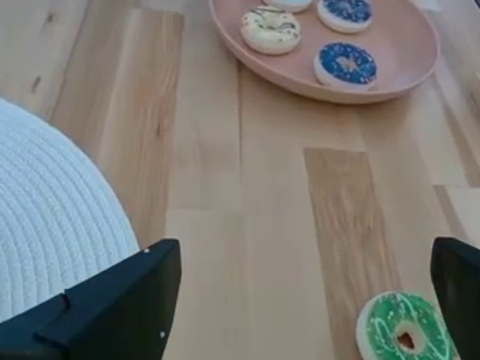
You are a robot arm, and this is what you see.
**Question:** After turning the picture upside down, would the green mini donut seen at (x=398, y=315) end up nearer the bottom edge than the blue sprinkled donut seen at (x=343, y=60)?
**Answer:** no

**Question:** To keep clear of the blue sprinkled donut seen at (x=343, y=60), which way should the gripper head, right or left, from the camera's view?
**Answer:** left

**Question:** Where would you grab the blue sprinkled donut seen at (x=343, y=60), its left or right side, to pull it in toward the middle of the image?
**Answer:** left

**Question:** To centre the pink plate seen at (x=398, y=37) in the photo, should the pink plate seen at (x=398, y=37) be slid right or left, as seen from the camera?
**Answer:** left

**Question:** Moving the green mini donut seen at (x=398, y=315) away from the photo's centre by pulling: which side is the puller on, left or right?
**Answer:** right

